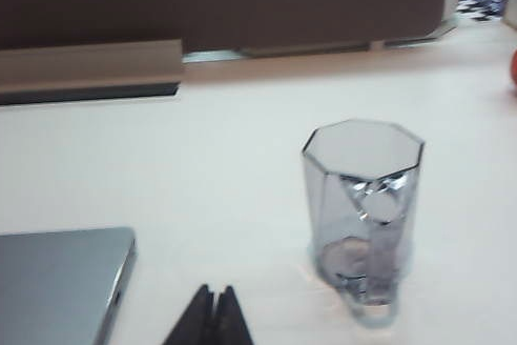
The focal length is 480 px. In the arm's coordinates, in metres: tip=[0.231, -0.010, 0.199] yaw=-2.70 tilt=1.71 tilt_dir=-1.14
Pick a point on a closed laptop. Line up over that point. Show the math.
Closed laptop: at (19, 293)
Spot straight below the gripper: below the image
Gap right in the image ≈ -0.175 m
Gap up in the image ≈ 0.181 m
Image right, in the arm's axes = (cos(yaw), sin(yaw)) = (cos(-2.70), sin(-2.70)) = (-0.904, -0.427)
Image up, in the arm's axes = (-sin(yaw), cos(yaw)) = (0.427, -0.904)
Move = gap right · image right + gap up · image up = -0.175 · (-0.904, -0.427) + 0.181 · (0.427, -0.904) = (0.235, -0.089) m
New position = tip + move = (0.231, -0.010) + (0.235, -0.089) = (0.466, -0.099) m
Length of the move = √(0.235² + (-0.089)²) = 0.251 m
Lined up to begin with (within 0.02 m)? 0.251 ≥ 0.02, so no
